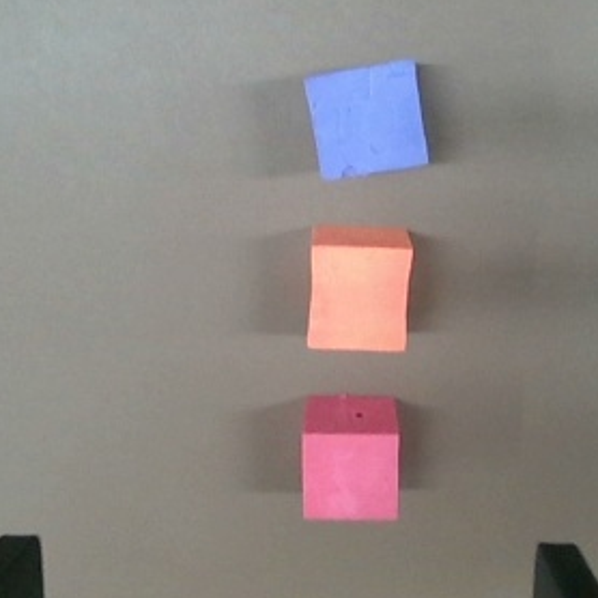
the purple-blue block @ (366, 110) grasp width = 5.9 cm
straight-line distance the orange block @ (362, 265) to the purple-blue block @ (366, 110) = 8.9 cm
